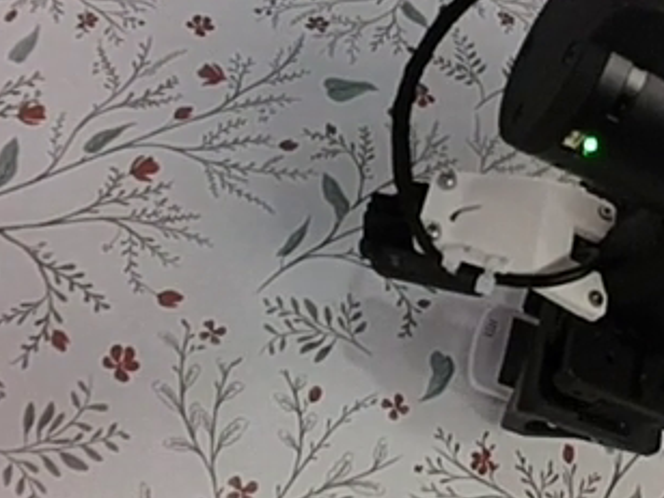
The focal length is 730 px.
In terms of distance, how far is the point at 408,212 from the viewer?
0.894 ft

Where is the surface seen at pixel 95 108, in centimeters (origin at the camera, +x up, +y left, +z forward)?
(7.4, 13.2, 39.0)

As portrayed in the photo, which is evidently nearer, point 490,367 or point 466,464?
point 466,464

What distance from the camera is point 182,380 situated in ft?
1.091

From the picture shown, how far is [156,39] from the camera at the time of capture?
16.51 inches

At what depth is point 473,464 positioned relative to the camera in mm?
338

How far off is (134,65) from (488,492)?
0.979 feet

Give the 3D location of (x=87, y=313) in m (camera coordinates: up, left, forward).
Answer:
(-0.031, 0.116, 0.338)

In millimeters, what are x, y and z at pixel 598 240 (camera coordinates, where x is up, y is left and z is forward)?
(3, -102, 270)

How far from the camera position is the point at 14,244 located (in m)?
0.346

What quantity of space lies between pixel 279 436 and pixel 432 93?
0.229 metres

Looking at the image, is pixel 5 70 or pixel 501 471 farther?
pixel 5 70

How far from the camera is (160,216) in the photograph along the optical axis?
1.208 ft

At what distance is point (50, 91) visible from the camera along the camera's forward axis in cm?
39.0

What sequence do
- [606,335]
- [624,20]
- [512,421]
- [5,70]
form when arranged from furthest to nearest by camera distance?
[5,70] → [512,421] → [606,335] → [624,20]

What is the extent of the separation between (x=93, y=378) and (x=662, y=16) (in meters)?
0.278

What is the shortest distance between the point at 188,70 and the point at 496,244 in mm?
235

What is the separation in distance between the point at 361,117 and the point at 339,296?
0.114 metres

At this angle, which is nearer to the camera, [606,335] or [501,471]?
[606,335]

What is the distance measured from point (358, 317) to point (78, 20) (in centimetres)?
24.4

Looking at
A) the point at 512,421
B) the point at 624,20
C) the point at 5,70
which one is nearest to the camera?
the point at 624,20

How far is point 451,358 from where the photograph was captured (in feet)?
1.187

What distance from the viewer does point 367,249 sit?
0.903 feet
